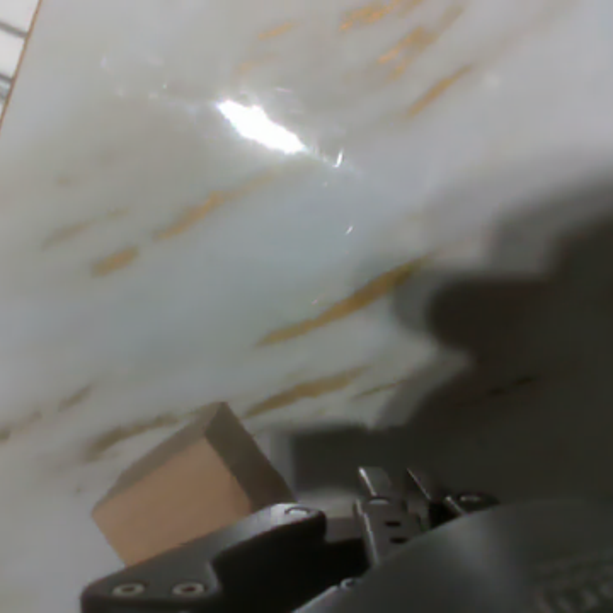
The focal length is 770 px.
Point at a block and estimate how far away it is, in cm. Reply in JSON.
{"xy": [206, 479], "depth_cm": 26.3}
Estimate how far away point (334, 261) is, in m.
0.30
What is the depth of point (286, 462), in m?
0.31
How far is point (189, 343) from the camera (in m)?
0.31
